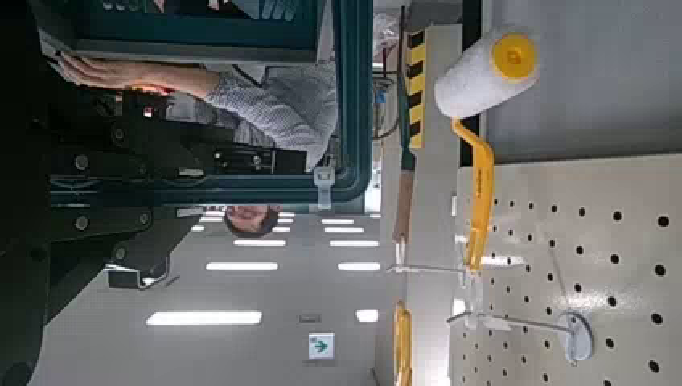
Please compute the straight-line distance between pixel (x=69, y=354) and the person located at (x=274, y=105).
3.34 m.
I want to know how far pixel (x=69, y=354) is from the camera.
2.98 m.
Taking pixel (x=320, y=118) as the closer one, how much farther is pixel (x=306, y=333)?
1.96 m.
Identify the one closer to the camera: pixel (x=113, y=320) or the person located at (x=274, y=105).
The person located at (x=274, y=105).
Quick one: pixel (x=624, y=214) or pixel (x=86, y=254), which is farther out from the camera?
Pixel (x=624, y=214).
